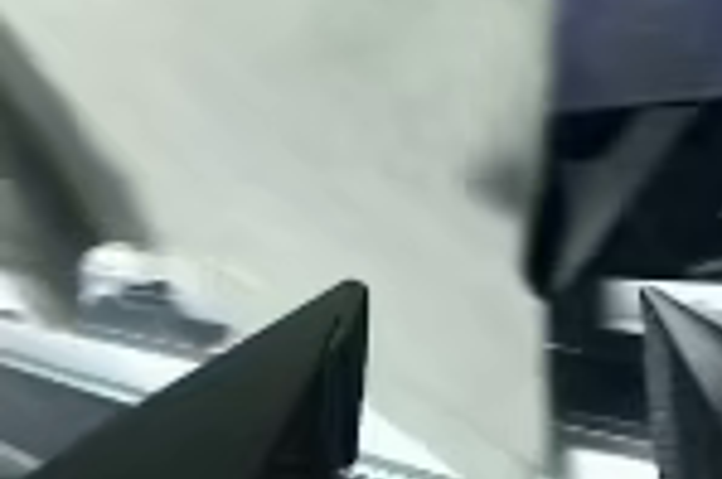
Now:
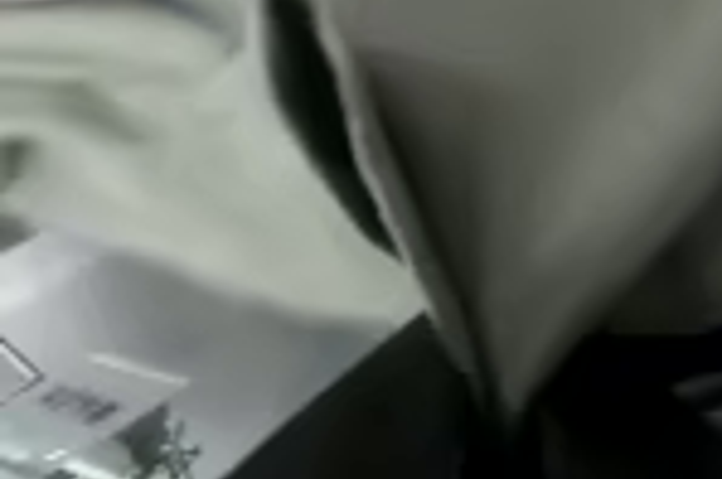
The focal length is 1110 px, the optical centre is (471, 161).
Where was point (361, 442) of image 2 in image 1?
on the gripper
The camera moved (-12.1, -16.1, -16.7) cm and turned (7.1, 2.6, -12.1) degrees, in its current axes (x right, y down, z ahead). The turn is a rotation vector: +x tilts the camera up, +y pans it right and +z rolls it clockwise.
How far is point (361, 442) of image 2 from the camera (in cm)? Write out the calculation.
Same point in image 1: it moves with the camera, so can't triangulate
Estimated depth: about 13.1 cm
